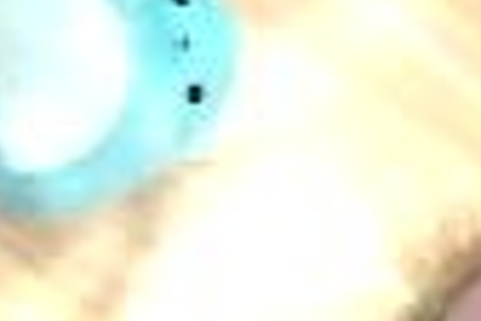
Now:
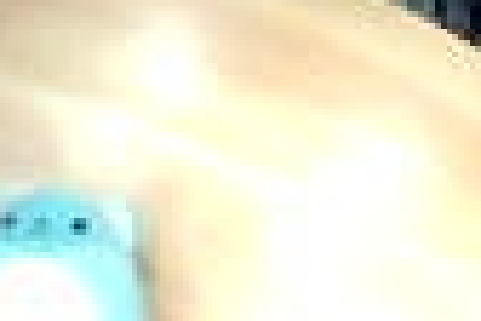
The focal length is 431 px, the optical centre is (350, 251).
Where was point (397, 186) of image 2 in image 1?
[438, 0]
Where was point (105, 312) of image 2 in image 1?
[113, 32]
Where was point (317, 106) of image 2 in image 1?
out of view
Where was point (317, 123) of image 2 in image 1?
out of view
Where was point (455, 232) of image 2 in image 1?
out of view
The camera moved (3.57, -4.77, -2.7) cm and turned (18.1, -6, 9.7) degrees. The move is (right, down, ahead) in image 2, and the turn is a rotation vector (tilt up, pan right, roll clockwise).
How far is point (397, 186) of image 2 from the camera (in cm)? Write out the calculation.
Same point in image 1: (438, 0)
Lens distortion: too large to triangulate
Depth: about 36.8 cm
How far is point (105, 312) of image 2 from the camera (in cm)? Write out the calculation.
Same point in image 1: (113, 32)
Lens distortion: too large to triangulate
Depth: about 18.7 cm
